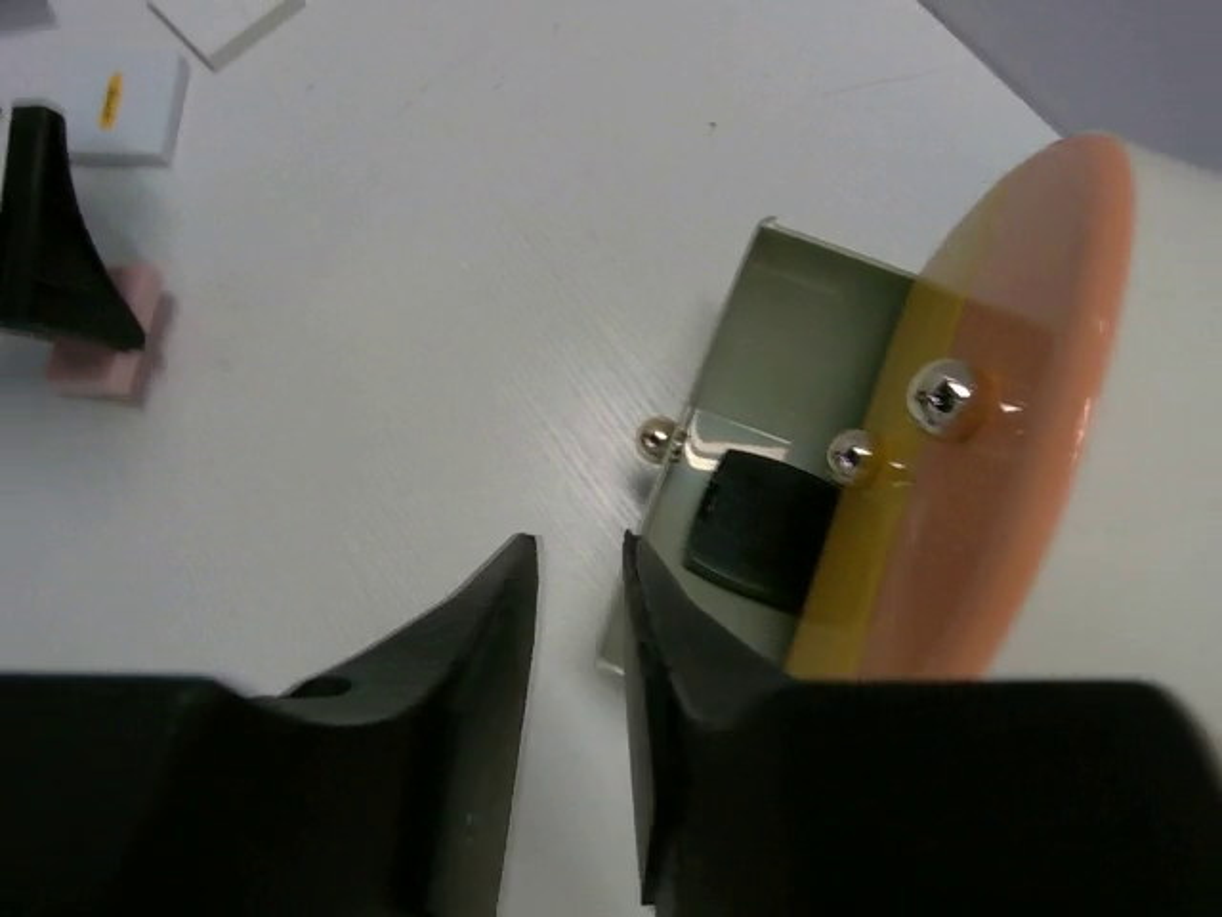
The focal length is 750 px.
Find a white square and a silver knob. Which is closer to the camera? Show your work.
White square: at (218, 29), depth ≈ 48.3 cm
Silver knob: at (944, 392), depth ≈ 20.3 cm
Depths: 20.3 < 48.3
Closer to the camera: silver knob
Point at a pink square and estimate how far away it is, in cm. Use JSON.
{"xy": [83, 371], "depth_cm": 40.4}
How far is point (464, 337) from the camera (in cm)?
43.7
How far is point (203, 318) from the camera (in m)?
0.44
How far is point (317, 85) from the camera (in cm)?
47.9
